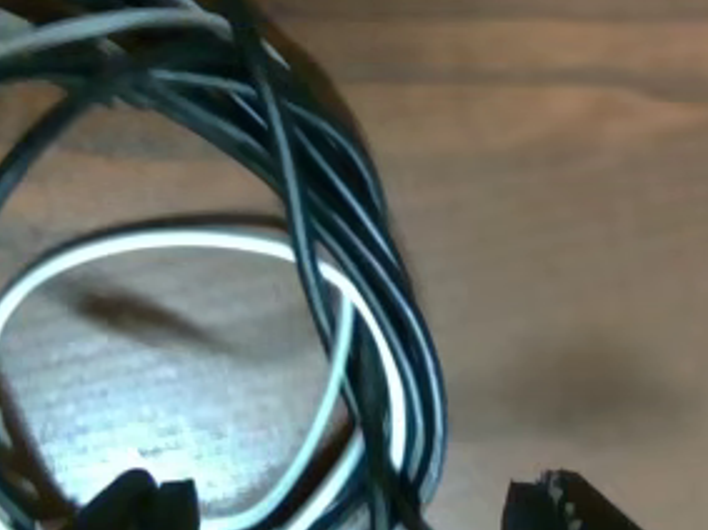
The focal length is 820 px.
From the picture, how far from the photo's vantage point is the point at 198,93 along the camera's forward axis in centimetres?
16.4

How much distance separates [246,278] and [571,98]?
3.49 inches

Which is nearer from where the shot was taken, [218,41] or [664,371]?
[218,41]

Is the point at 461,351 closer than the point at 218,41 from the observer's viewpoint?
No

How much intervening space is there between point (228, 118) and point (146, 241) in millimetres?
31

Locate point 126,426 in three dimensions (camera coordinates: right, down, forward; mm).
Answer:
(-50, 35, 181)

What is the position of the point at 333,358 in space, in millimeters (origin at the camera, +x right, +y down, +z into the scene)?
(-4, 20, 179)

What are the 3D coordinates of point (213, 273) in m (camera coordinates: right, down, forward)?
(-0.031, 0.002, 0.179)

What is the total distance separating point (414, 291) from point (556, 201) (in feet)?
0.138

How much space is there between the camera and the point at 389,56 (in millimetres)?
180

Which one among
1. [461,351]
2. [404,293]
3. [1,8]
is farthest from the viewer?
[461,351]

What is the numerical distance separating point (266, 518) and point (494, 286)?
0.253ft

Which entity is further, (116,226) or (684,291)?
(684,291)

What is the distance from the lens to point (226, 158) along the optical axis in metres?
0.174

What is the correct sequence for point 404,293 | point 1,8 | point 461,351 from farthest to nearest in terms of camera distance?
point 461,351 → point 404,293 → point 1,8

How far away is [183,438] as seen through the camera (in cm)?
18.5

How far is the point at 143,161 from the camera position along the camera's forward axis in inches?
6.67

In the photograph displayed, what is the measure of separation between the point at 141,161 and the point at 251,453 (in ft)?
0.235

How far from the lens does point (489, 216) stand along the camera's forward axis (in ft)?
0.639

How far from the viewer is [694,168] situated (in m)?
0.208

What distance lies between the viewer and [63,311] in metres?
0.171

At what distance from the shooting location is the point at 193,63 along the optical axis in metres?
0.158

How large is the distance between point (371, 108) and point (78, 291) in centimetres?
7.5
